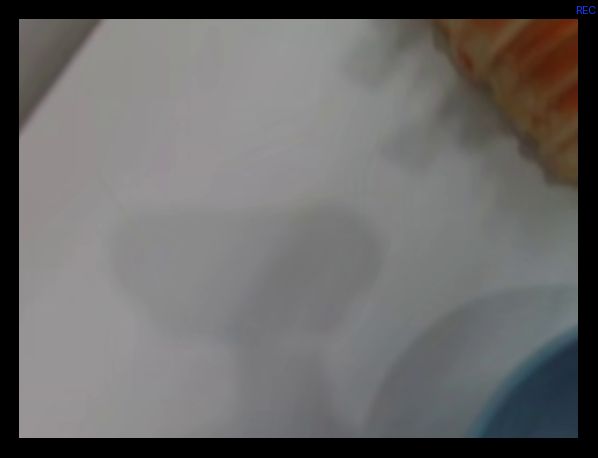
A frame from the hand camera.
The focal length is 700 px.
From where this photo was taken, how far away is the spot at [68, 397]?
It's 27.7cm away.
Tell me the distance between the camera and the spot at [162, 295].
Somewhere near 28.5cm.
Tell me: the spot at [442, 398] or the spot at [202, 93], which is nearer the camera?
The spot at [442, 398], I think.
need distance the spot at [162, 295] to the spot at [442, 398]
Somewhere around 11.6cm.
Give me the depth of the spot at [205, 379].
Roughly 27.3cm from the viewpoint.
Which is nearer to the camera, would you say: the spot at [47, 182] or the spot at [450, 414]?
That would be the spot at [450, 414].
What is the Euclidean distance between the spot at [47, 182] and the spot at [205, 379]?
Roughly 11.1cm.
